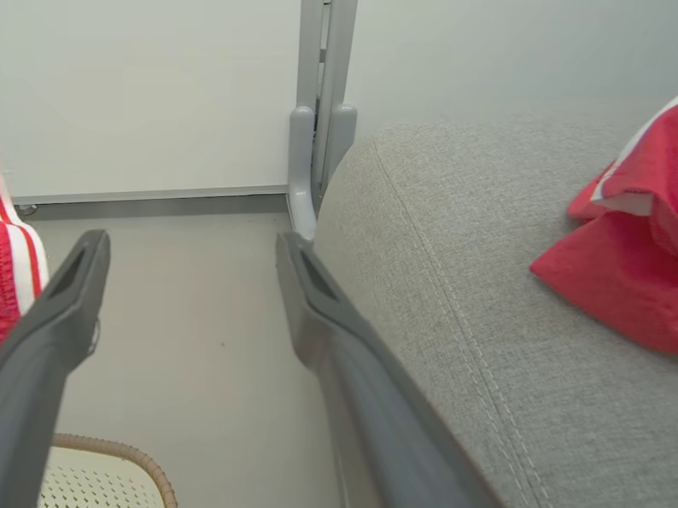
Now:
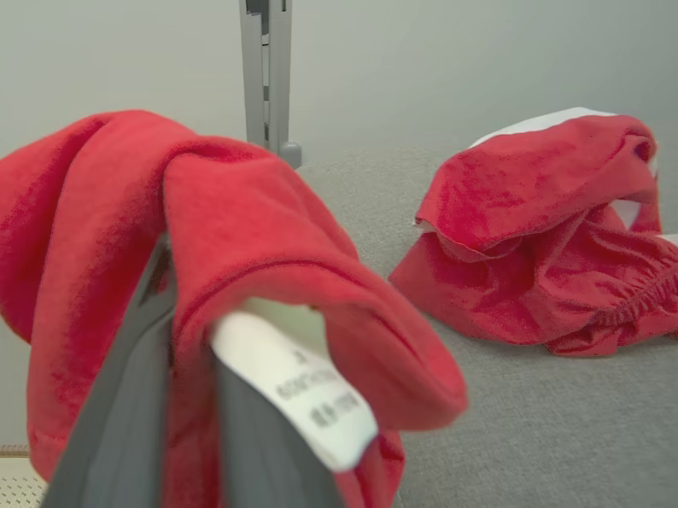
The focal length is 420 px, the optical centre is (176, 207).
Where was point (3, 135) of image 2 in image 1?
[25, 84]
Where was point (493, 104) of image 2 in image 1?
[581, 71]
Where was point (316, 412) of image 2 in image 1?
moved
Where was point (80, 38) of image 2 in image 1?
out of view
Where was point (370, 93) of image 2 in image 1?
[443, 51]
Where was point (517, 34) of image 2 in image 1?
out of view
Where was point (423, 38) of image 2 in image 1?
out of view
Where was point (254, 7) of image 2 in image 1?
out of view
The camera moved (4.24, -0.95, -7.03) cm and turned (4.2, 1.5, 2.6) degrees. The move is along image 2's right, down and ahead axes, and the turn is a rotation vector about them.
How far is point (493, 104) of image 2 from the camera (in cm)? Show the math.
Match in image 1: (581, 71)
Lens distortion: too large to triangulate
Depth ≈ 71.7 cm
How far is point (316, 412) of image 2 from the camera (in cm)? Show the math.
Match in image 1: it moved, so can't triangulate
Depth ≈ 6.1 cm
